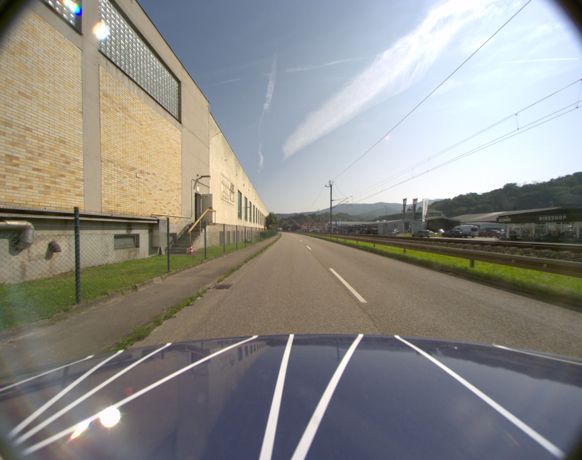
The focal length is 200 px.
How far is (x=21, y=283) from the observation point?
16.7ft

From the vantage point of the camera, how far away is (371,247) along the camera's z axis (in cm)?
1547

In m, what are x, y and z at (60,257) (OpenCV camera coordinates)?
(-6.72, 0.74, 5.94)

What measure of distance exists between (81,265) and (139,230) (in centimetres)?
261

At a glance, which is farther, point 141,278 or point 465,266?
point 465,266

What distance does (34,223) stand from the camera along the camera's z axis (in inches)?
200

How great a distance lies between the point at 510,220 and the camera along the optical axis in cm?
3285

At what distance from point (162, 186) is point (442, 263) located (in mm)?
13248

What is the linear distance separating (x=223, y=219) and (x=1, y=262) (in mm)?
15957

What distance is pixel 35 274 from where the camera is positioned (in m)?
5.36

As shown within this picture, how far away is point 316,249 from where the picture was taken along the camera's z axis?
1662 cm

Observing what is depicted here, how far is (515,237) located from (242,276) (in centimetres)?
4013

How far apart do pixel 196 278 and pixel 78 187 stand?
4.54 metres

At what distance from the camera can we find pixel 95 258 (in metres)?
6.94

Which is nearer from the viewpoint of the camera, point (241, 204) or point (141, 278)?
point (141, 278)

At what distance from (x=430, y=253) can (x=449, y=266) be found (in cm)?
100

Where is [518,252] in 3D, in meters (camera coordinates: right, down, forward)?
(10.53, 0.92, 9.50)

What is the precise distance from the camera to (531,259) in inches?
326

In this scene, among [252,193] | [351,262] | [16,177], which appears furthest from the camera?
[252,193]

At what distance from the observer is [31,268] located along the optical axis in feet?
17.4

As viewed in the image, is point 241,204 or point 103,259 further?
point 241,204

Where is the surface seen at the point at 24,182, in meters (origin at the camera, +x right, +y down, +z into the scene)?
(-6.75, -1.24, 5.16)

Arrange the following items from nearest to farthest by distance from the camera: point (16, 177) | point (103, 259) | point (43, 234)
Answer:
point (16, 177) < point (43, 234) < point (103, 259)
